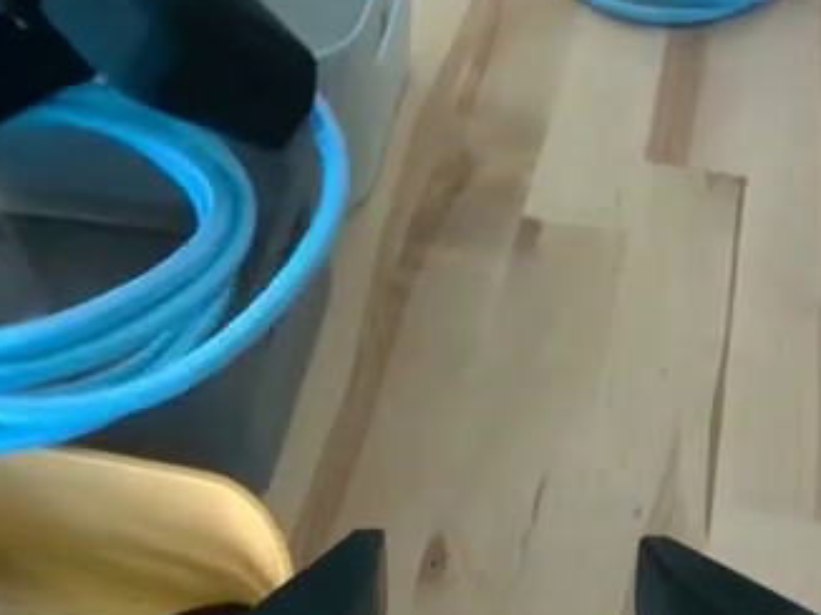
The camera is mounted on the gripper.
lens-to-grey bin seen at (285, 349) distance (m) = 0.30
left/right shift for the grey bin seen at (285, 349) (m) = left 0.07
